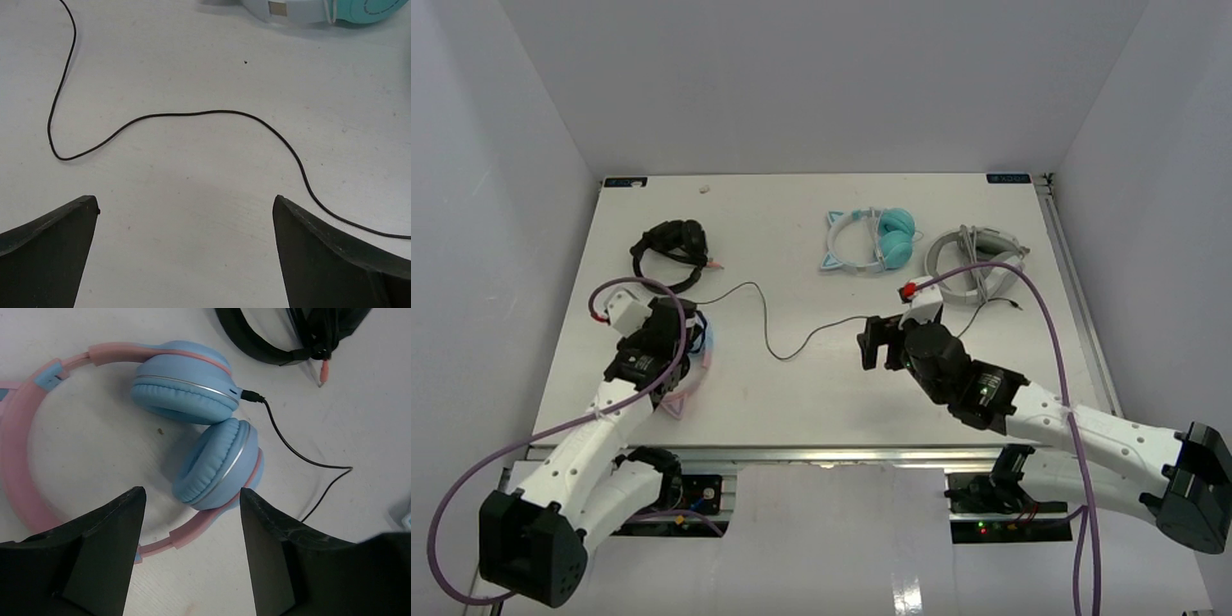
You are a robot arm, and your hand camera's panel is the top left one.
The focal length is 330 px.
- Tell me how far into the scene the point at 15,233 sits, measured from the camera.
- around 0.096 m
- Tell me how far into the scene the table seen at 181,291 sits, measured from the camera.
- around 0.282 m
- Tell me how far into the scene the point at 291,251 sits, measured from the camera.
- around 0.123 m
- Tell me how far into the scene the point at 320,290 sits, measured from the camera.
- around 0.094 m
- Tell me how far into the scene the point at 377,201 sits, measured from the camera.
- around 0.284 m
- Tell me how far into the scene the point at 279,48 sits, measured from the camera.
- around 0.347 m
